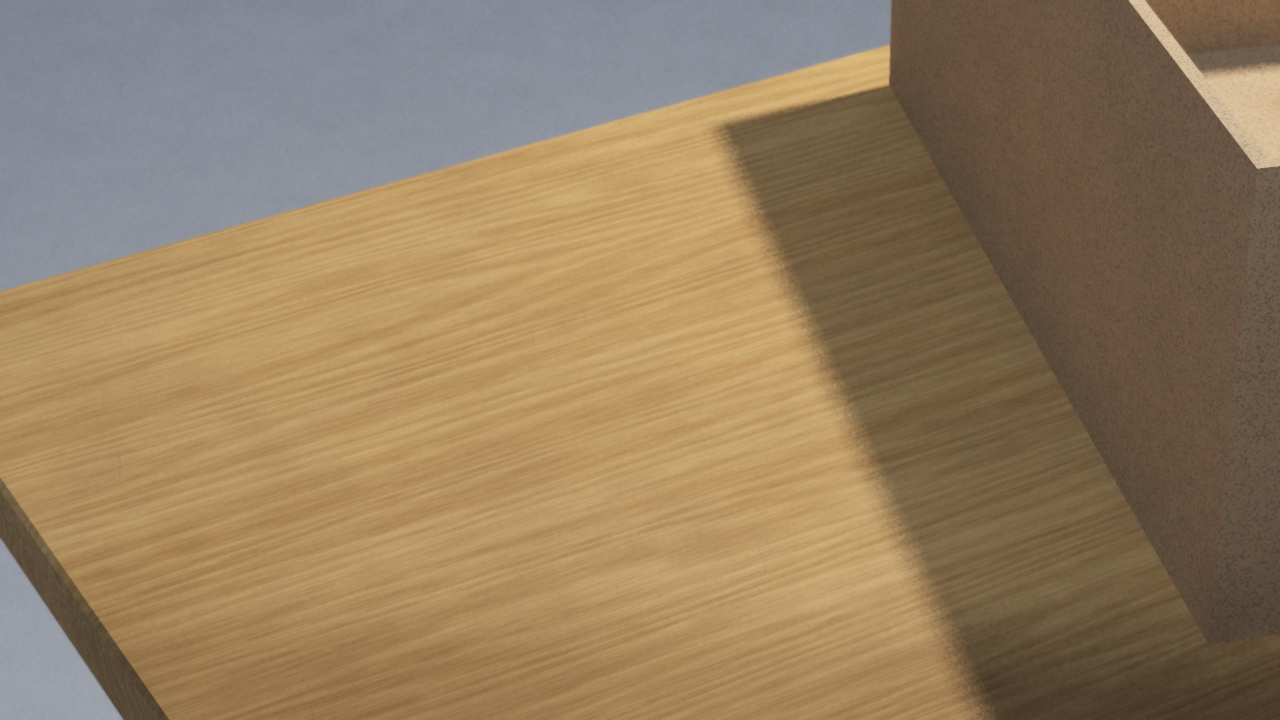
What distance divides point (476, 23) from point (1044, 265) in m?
1.810

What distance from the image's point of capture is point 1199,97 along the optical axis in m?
0.899

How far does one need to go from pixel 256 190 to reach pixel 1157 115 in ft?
5.594

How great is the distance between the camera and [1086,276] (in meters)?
1.032

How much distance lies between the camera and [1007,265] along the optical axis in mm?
1130

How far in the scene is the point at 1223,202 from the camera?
0.889 metres

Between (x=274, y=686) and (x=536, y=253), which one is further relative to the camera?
(x=536, y=253)

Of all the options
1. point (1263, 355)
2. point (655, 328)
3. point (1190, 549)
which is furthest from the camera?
point (655, 328)

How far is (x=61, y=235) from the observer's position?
2.510 meters

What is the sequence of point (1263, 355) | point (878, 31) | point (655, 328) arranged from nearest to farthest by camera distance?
point (1263, 355), point (655, 328), point (878, 31)

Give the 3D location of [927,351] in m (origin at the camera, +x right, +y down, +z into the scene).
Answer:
(0.105, -0.003, 1.099)

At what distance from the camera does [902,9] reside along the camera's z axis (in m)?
1.244

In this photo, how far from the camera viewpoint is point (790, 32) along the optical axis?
2.814m

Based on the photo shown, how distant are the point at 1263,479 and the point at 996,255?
0.803ft

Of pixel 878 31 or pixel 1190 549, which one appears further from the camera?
pixel 878 31

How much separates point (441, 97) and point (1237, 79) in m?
1.507

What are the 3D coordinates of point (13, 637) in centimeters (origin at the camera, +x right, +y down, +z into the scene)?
(-42.5, 18.8, 203.9)

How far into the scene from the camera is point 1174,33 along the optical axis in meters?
1.289

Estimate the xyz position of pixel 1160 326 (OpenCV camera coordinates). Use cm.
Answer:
(16.6, -1.1, 95.9)

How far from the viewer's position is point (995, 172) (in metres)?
1.131

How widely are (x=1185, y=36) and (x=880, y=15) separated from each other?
156.2cm

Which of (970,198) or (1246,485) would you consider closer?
(1246,485)

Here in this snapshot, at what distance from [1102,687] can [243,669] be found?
0.880 feet
